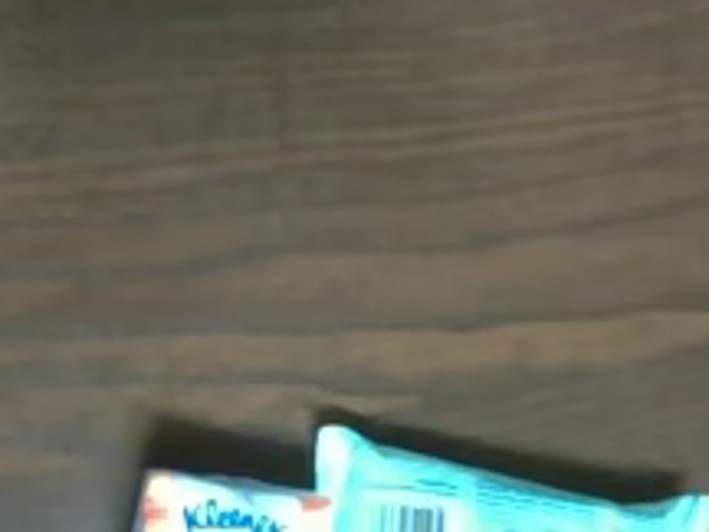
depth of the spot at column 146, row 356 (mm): 313
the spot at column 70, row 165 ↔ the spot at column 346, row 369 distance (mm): 103
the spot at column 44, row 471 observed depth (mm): 298
